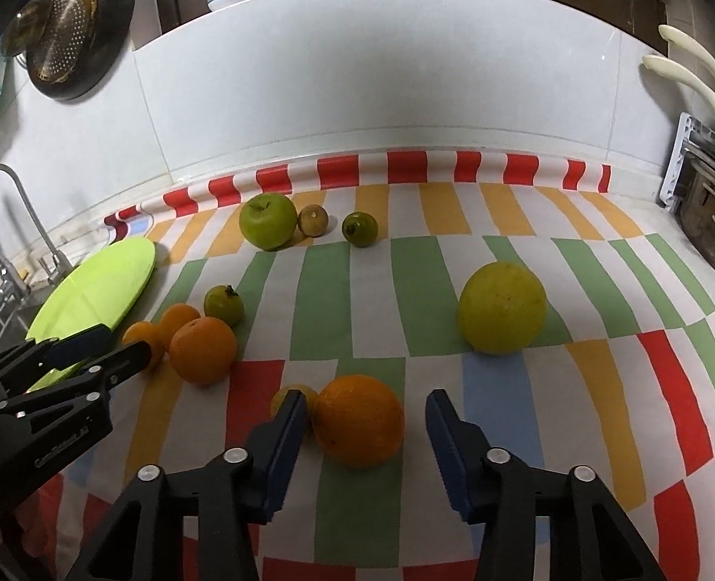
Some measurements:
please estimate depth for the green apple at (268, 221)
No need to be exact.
About 23 cm.

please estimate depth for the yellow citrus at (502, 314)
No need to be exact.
About 14 cm.

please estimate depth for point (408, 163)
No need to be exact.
About 31 cm.

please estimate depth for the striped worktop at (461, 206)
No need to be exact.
About 28 cm.

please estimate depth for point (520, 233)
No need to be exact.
About 24 cm.

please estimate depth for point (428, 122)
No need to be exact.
About 30 cm.

